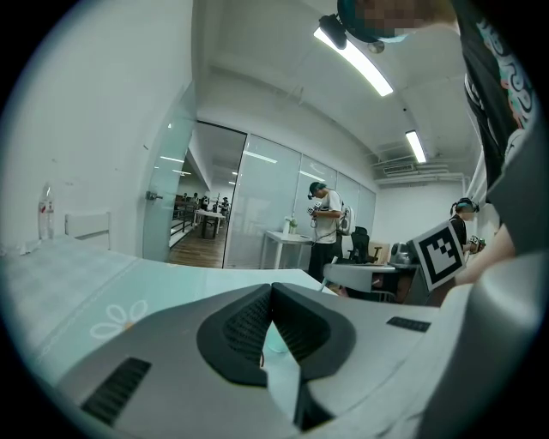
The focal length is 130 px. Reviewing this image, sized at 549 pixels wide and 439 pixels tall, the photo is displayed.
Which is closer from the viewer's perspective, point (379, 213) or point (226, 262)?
point (226, 262)

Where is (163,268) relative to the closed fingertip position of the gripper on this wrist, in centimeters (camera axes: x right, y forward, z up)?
(-39.0, 24.0, -12.2)

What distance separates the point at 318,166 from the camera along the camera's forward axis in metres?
2.555

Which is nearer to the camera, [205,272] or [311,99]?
[205,272]

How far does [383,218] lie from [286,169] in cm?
373.2

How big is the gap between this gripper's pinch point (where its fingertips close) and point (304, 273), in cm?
54.6

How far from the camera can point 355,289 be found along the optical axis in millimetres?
141

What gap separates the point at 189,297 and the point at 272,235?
1625 mm

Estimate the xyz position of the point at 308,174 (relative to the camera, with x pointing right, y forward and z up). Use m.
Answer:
(0.680, 2.453, 0.872)

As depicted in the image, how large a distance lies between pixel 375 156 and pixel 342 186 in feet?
6.548

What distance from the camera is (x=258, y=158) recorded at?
6.614 ft

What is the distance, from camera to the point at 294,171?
231.6cm

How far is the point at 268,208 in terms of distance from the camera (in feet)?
7.072

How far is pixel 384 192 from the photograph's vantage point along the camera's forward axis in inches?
142.42

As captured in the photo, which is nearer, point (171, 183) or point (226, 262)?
point (171, 183)

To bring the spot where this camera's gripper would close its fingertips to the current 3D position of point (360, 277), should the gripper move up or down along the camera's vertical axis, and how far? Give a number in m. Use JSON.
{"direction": "down", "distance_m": 0.023}

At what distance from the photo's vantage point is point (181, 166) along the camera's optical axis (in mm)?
1553

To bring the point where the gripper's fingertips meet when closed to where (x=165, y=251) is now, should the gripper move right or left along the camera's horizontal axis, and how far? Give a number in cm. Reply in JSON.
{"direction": "left", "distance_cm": 149.6}

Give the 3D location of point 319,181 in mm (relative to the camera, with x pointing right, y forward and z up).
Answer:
(954, 2583, 778)

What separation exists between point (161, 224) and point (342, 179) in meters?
3.605

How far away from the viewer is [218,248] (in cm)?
294.3

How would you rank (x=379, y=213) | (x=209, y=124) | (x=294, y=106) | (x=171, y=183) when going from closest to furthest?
1. (x=171, y=183)
2. (x=209, y=124)
3. (x=294, y=106)
4. (x=379, y=213)

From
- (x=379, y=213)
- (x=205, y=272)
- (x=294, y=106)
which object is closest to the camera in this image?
(x=205, y=272)

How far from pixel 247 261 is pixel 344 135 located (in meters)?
3.808

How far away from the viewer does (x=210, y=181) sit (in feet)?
10.500

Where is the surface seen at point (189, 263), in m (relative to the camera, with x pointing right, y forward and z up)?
(-1.413, 1.866, -0.758)

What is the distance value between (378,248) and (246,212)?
303.6 cm
